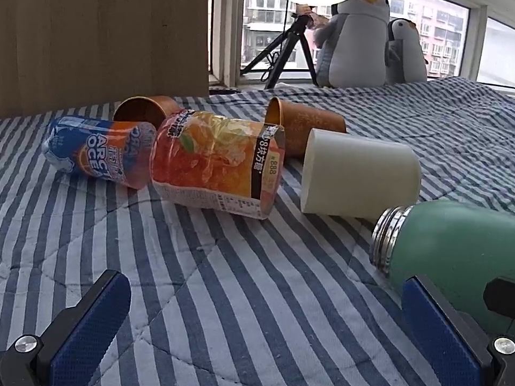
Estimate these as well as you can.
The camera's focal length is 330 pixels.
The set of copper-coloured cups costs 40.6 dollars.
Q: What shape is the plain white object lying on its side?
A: It is roughly cylindrical.
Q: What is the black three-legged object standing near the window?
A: It is a tripod.
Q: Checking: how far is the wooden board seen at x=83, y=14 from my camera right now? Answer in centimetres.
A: About 48.1 centimetres.
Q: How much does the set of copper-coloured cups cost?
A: The set costs 40.6 dollars.
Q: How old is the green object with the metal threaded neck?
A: The photo can't show how old the green object is.
